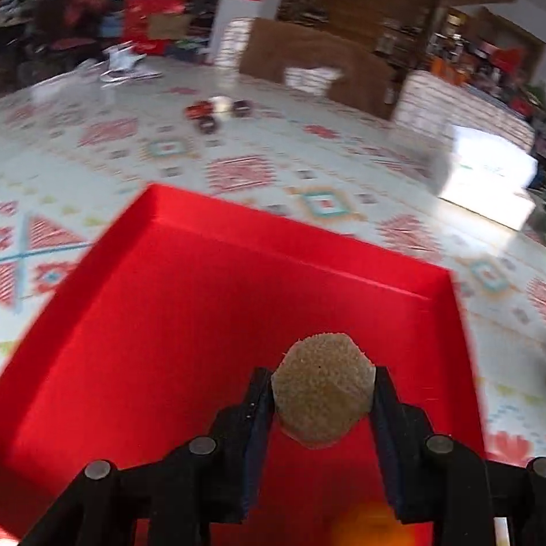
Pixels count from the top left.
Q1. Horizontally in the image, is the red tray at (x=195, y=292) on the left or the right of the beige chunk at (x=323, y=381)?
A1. left

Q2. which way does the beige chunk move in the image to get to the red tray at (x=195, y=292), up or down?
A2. up

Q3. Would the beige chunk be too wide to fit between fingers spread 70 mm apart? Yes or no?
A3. no

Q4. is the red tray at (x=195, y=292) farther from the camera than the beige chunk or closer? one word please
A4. farther

